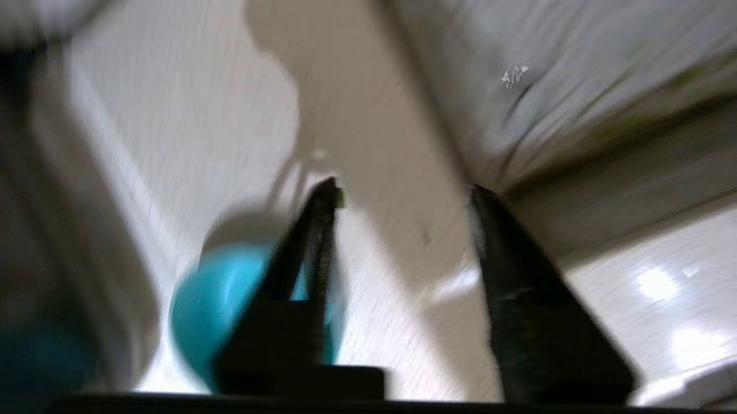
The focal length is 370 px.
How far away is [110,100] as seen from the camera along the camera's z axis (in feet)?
0.90

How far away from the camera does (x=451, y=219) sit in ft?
0.83

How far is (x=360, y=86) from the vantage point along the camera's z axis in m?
0.25

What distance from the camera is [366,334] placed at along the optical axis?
0.912ft

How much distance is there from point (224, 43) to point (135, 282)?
20.2 centimetres

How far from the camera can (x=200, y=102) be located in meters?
0.27

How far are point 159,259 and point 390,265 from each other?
18.4 centimetres

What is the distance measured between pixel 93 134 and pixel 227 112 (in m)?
0.11

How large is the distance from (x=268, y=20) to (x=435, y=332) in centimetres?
24.8

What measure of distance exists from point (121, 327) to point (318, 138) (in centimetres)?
23.3

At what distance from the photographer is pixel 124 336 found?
309mm

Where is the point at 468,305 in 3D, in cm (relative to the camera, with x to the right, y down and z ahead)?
(7.0, 7.0, 26.4)

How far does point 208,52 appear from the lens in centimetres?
25.9

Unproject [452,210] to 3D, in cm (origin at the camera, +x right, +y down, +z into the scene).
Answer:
(5.5, 0.2, 25.2)

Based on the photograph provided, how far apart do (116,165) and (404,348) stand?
0.26 meters

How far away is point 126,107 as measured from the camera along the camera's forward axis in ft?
0.90

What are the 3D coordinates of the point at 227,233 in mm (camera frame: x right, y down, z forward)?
(-108, 20, 279)

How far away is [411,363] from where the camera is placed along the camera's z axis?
0.28 m
